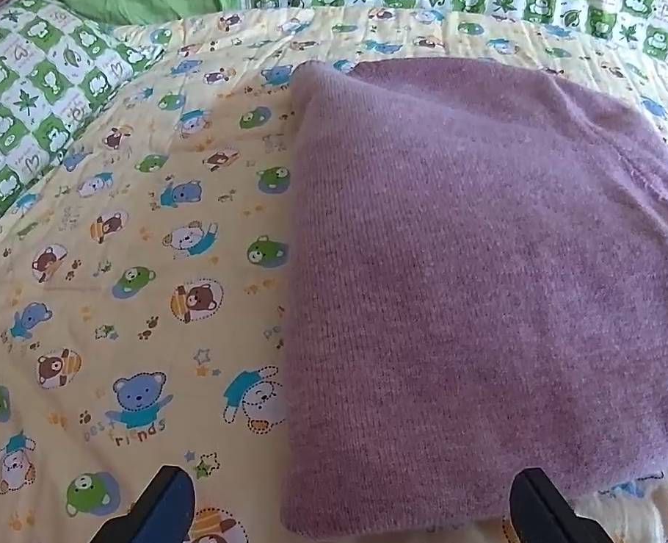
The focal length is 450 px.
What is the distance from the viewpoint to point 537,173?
0.20 meters

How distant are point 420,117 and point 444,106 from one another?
0.114ft

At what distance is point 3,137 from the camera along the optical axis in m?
0.32

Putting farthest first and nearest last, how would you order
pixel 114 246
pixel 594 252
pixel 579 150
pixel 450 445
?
1. pixel 114 246
2. pixel 579 150
3. pixel 594 252
4. pixel 450 445

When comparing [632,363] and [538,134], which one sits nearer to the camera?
[632,363]

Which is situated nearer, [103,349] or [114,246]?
[103,349]

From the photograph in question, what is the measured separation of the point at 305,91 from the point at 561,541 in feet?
0.95

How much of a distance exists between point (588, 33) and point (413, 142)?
402 mm

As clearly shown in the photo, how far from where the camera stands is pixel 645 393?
135mm

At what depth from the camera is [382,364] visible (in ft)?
0.49

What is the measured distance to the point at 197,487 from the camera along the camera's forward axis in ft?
0.53

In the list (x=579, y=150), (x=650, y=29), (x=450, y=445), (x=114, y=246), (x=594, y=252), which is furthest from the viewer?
(x=650, y=29)

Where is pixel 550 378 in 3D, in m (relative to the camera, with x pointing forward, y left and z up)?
(0.143, -0.076, -0.035)

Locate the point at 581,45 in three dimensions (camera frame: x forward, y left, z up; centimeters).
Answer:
(39.3, -25.7, 25.6)

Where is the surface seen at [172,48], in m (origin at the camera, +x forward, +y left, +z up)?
(0.456, 0.184, 0.264)

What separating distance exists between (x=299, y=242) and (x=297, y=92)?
0.17 m

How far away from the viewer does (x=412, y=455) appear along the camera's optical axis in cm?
13.1

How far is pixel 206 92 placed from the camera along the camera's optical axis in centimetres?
38.0

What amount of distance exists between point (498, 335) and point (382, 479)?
2.55 inches

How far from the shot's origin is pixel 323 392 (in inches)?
5.80

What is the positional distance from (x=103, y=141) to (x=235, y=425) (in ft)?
1.04

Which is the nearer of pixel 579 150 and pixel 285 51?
pixel 579 150

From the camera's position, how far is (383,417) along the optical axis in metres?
0.14
